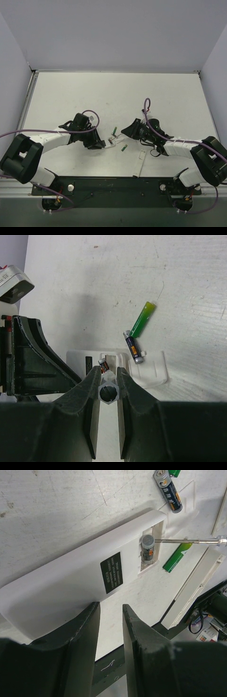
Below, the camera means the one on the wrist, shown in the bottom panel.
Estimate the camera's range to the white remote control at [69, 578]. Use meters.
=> about 0.113 m
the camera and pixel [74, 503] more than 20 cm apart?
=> no
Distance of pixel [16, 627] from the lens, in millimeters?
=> about 109 mm
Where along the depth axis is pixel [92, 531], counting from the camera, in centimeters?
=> about 12.8 cm
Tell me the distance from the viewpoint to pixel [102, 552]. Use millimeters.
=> about 119 mm
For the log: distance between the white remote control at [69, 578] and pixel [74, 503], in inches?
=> about 1.7 in
